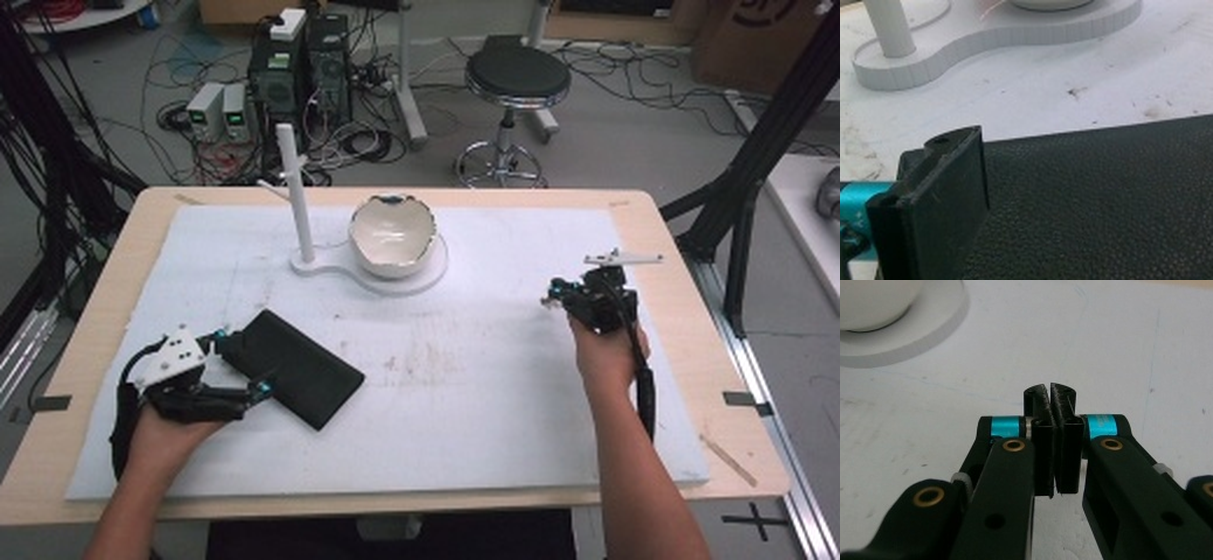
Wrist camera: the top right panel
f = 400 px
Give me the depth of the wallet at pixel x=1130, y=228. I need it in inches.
5.5 inches
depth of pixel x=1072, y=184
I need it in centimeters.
15.9 centimeters
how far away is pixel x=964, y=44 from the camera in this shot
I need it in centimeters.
28.7 centimeters
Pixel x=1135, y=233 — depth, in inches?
5.4 inches
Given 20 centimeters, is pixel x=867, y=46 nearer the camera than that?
No
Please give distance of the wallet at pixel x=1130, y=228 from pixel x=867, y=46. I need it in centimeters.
22.8 centimeters
